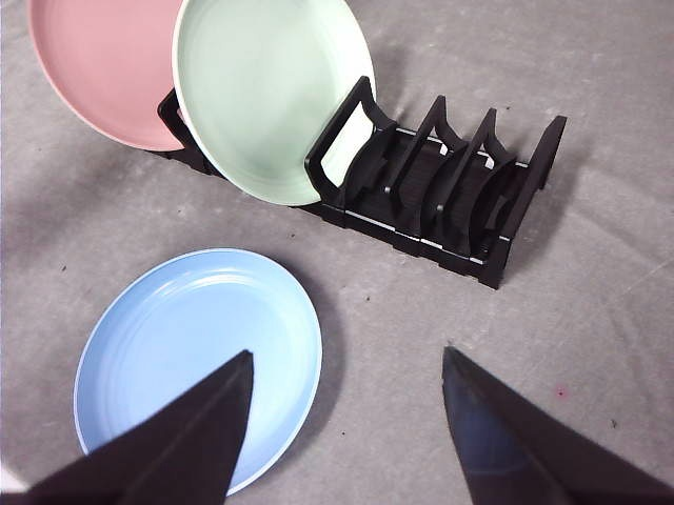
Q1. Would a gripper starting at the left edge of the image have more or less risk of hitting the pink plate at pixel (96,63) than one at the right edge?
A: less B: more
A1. B

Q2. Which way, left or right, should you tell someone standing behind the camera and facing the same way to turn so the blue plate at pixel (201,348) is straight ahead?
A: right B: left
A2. B

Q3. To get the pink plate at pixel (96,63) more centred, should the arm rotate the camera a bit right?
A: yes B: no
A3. B

